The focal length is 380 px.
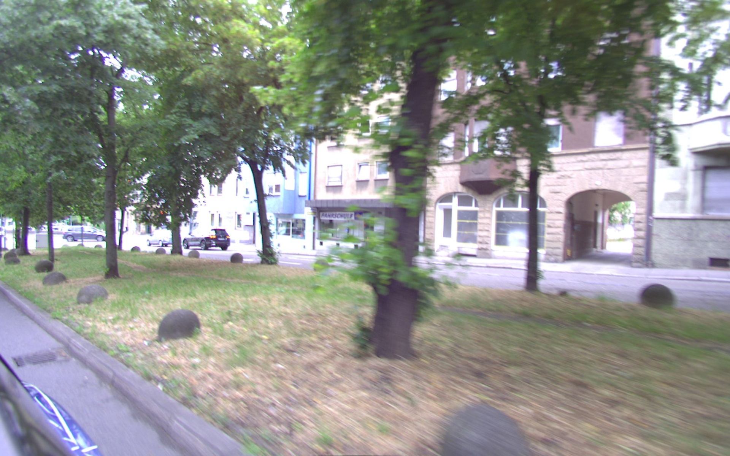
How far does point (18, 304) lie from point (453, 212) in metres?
19.4

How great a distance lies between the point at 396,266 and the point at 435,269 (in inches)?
74.0

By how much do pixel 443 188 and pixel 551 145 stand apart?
46.5 ft

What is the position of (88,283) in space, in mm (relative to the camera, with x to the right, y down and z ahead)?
(-6024, 1232, 8442)

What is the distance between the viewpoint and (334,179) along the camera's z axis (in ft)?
83.8

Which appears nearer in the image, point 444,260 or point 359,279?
point 359,279

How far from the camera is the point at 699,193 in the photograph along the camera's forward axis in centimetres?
1327

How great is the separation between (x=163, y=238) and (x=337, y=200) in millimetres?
17278

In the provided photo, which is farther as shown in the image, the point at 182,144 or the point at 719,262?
the point at 719,262

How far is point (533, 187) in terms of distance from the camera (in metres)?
16.9

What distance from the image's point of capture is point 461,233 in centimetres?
2028

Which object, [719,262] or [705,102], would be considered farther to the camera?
[719,262]

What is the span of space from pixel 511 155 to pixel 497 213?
2790mm

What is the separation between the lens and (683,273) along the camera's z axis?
1240 cm

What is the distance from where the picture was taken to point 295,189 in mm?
28065

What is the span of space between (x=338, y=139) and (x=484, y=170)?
45.6 ft

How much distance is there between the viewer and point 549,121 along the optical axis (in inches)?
235

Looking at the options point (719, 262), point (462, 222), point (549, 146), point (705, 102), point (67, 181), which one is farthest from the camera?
point (67, 181)

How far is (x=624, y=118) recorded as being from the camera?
18.6ft

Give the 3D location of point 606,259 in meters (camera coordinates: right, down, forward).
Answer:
(11.51, 1.50, 17.69)

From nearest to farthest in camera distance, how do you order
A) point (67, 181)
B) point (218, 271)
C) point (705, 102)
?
point (705, 102) < point (218, 271) < point (67, 181)

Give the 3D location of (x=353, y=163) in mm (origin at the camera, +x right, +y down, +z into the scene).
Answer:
(-406, -3948, 24242)

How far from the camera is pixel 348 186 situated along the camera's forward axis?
2449 centimetres
